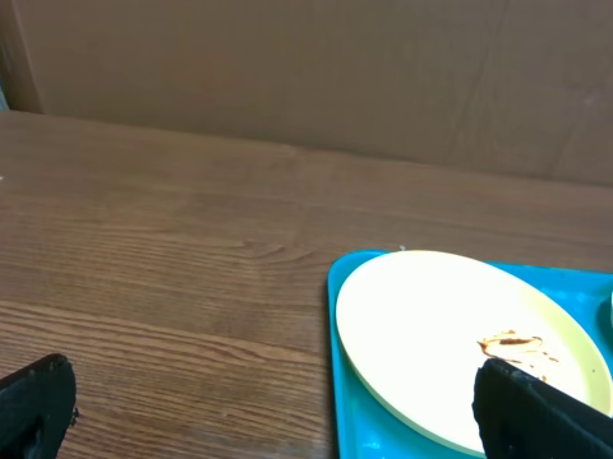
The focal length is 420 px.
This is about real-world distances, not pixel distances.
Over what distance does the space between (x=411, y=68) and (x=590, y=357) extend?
386 millimetres

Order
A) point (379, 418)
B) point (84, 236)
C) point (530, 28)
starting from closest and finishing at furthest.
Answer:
point (379, 418)
point (84, 236)
point (530, 28)

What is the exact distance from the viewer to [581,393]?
11.50 inches

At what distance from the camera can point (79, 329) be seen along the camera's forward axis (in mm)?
291

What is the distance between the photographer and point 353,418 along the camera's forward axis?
26.3 cm

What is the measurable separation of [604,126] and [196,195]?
53.3 cm

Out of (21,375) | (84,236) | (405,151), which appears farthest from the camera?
(405,151)

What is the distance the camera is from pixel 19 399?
0.07 meters

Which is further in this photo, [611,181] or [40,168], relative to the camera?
[611,181]

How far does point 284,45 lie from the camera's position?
547mm

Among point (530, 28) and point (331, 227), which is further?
point (530, 28)

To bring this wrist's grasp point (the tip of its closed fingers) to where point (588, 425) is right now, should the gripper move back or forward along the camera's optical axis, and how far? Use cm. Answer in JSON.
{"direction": "back", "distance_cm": 2.7}

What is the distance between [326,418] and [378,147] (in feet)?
1.42

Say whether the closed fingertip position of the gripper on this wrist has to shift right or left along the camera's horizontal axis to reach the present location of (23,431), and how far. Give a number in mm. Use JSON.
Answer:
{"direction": "left", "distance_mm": 45}

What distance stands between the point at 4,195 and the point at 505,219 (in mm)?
561

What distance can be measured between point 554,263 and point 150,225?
1.347 ft

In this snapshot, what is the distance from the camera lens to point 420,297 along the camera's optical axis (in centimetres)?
35.4

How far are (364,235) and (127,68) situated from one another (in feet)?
1.44

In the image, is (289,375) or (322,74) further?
(322,74)

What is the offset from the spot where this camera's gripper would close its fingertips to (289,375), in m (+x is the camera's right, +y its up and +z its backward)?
(-0.004, -0.067, -0.190)

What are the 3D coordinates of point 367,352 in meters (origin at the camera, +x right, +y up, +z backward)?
(0.042, -0.087, -0.297)

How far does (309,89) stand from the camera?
0.57 m

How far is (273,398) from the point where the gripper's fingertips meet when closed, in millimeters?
190

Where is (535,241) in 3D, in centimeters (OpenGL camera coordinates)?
(24.7, -1.3, -46.7)

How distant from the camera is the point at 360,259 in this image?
398 mm

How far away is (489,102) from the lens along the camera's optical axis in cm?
56.0

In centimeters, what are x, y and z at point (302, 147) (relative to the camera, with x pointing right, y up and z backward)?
(-0.8, 12.1, -61.2)
